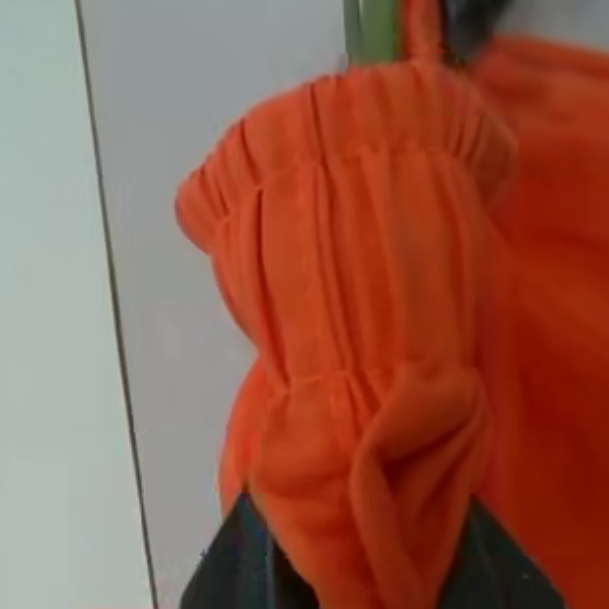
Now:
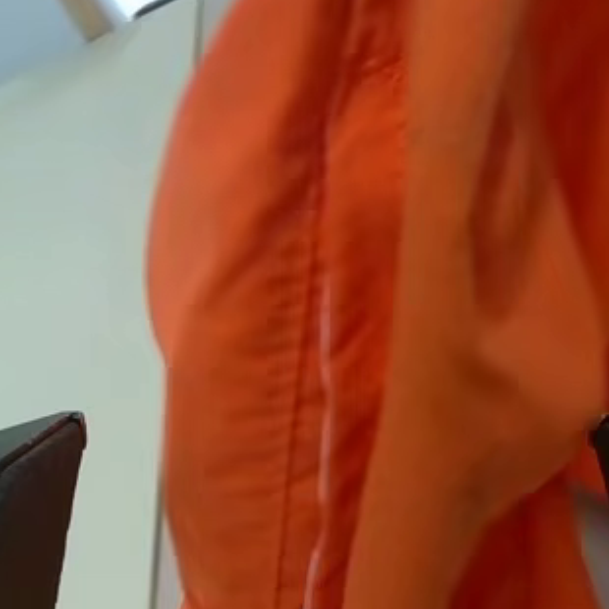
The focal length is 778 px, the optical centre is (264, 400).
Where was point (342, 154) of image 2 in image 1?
moved
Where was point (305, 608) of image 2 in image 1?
moved
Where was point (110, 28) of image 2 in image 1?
out of view
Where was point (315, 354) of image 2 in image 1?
moved
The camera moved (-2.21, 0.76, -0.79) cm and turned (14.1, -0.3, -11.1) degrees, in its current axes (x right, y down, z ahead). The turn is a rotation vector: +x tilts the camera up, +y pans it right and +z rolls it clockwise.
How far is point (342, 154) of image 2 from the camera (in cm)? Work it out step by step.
Same point in image 1: it moved, so can't triangulate
Estimated depth: about 9.5 cm
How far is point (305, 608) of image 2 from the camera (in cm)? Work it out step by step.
Same point in image 1: it moved, so can't triangulate
Estimated depth: about 11.3 cm
